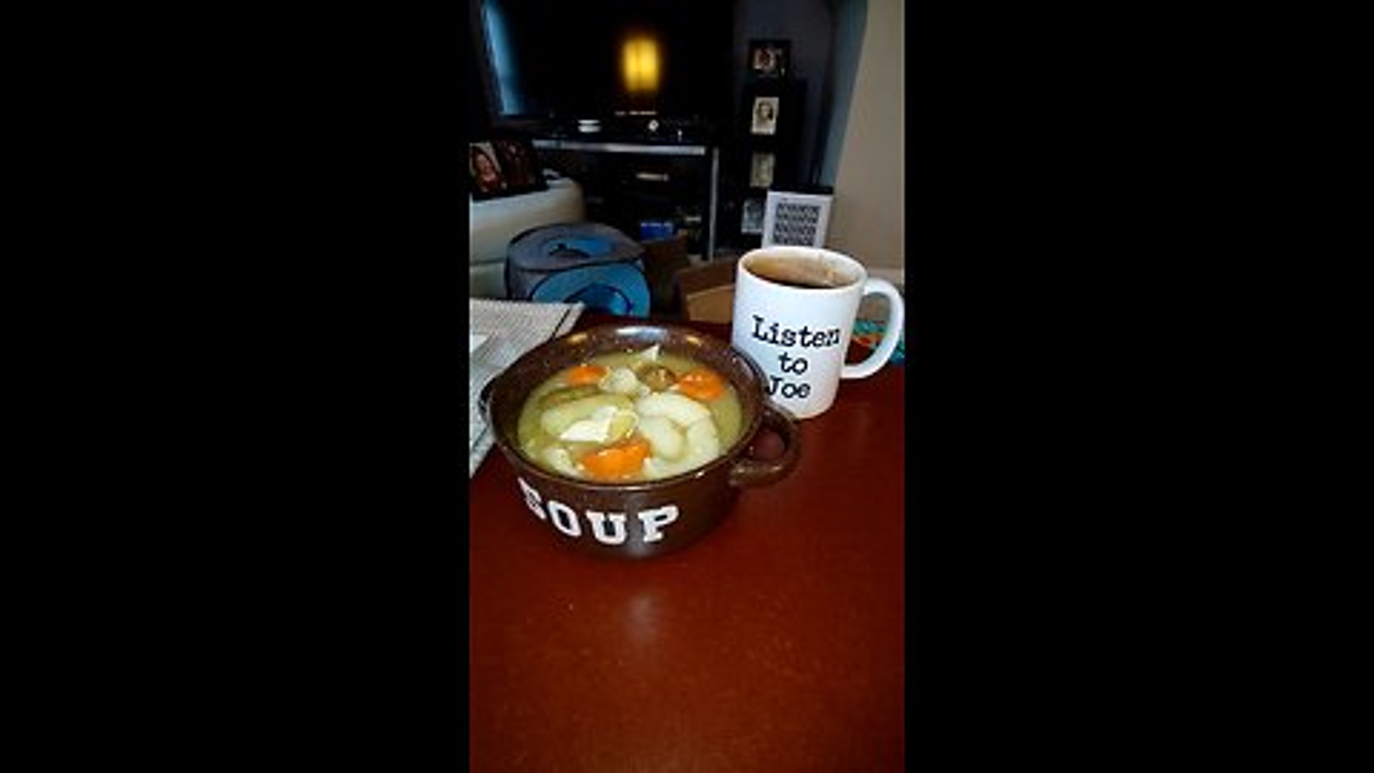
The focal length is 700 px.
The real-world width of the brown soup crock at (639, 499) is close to 5.7 inches.
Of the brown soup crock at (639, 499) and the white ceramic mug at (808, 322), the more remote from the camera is the white ceramic mug.
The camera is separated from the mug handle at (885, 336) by 18.6 inches.
